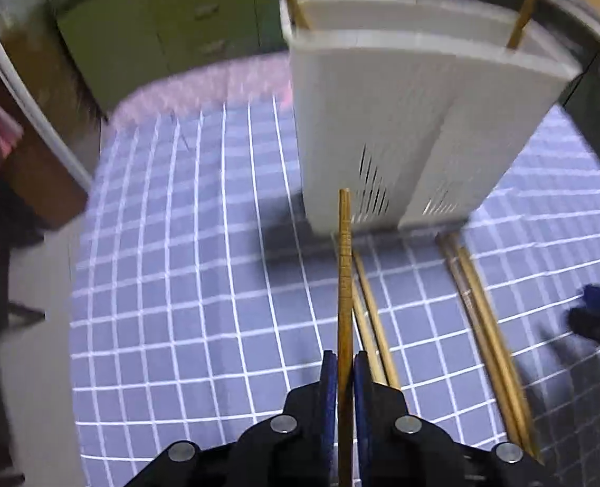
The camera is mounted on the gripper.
pixel [291, 475] distance from lens: 2.4 inches
camera-to-white utensil holder at [415, 110] distance: 5.3 inches
true distance the white utensil holder at [415, 110] to pixel [218, 157]: 8.1 inches
pixel [218, 157] distance from viewpoint: 11.6 inches
